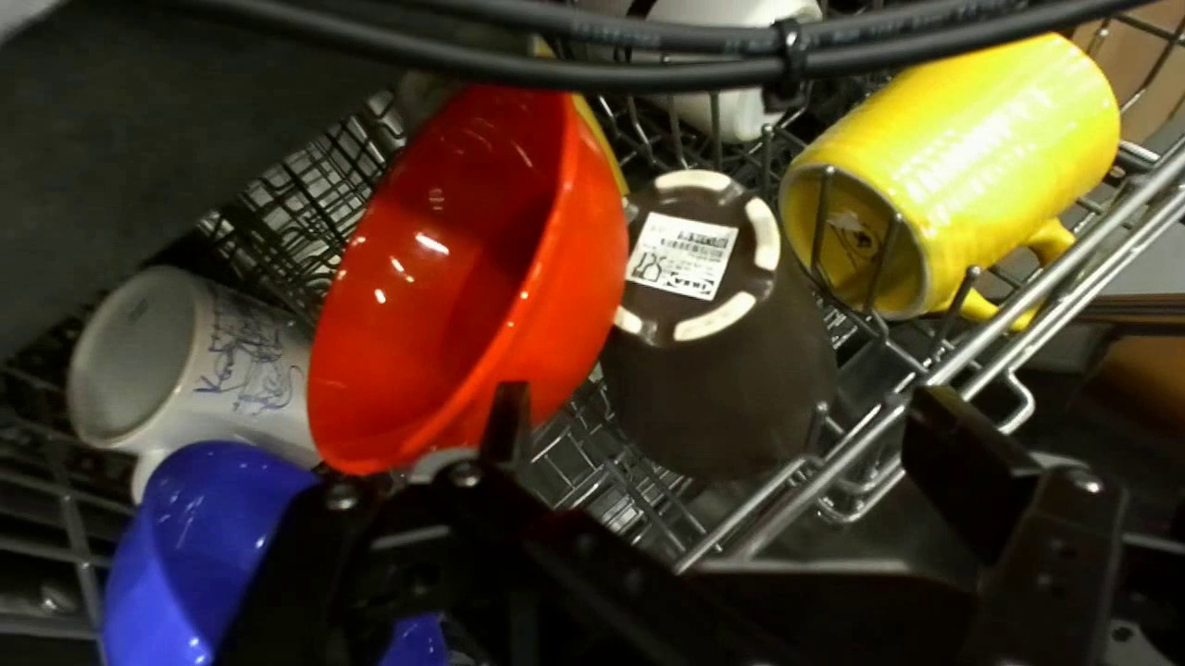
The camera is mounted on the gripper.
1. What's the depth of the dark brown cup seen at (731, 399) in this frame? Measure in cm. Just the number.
22.3
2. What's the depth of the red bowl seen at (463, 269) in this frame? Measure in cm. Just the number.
26.6
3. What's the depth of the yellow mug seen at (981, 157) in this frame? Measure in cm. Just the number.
25.0
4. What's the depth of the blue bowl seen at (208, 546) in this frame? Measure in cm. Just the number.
20.8
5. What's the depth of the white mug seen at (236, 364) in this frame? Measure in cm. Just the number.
27.6
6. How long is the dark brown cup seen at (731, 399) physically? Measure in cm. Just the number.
11.6
